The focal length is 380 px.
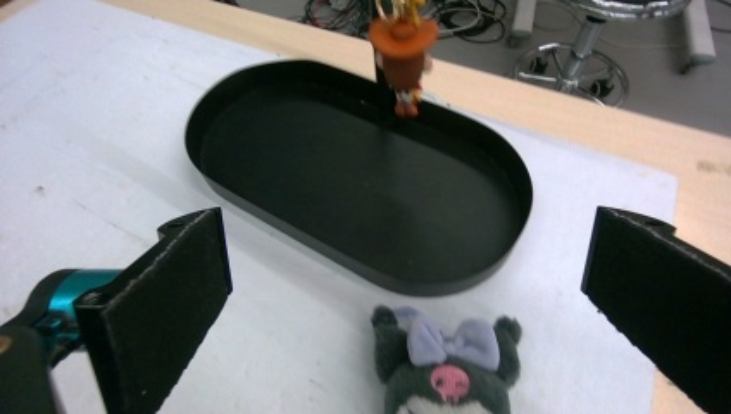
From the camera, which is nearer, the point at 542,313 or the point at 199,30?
the point at 542,313

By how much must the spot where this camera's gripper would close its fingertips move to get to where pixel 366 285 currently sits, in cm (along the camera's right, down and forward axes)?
(-0.8, 4.9, 15.3)

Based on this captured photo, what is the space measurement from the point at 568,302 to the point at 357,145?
0.205 m

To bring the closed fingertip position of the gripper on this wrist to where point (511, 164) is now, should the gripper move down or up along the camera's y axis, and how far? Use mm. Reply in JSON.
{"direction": "up", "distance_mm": 40}

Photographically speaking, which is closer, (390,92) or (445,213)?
(445,213)

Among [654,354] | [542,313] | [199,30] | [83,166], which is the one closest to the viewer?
[654,354]

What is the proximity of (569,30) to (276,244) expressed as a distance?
1.582 meters

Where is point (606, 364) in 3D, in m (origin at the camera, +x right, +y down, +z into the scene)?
(0.148, 0.097, 0.228)

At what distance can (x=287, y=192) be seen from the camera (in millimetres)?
314

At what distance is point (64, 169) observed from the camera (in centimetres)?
34.6

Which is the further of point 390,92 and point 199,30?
point 199,30

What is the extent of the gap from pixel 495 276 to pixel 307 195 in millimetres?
158

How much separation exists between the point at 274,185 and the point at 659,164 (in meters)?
0.340

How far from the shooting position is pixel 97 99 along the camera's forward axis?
0.399 m

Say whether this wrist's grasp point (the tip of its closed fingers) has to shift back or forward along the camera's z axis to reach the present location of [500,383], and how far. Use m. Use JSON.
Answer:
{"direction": "forward", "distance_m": 0.079}

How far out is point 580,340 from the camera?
0.237 metres

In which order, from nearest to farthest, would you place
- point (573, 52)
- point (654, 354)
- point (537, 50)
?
point (654, 354) < point (573, 52) < point (537, 50)

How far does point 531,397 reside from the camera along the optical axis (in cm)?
22.1

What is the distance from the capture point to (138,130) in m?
0.368

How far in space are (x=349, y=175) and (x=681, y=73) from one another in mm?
1516

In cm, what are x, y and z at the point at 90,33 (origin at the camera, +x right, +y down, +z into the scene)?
(-34.7, -21.8, 47.0)

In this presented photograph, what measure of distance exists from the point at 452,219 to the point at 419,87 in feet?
0.336

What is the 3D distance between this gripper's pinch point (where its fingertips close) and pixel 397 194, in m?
0.195

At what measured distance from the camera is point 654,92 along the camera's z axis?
1.234 metres

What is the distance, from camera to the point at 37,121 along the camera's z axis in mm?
386

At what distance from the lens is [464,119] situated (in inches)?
12.15

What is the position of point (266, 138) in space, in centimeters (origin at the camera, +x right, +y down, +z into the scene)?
(-9.2, -6.3, 34.8)
